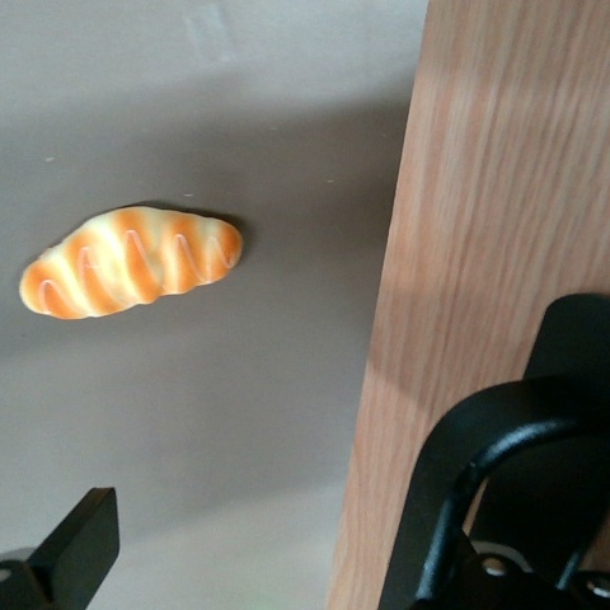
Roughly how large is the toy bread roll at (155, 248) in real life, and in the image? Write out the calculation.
True size ≈ 13.5 cm
Endpoints: (20, 289), (233, 226)
Size in pixels = √((233 - 20)² + (289 - 226)²) = 222 px
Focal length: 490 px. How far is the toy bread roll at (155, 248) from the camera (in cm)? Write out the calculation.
Distance = focal length × true size / size in pixels = 490 × 13.5 / 222 = 29.8 cm
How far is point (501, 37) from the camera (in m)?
0.13
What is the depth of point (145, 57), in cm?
28.0
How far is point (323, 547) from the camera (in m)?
0.53
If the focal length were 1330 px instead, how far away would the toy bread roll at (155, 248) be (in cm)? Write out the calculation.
Distance = focal length × true size / size in pixels = 1330 × 13.5 / 222 = 80.9 cm
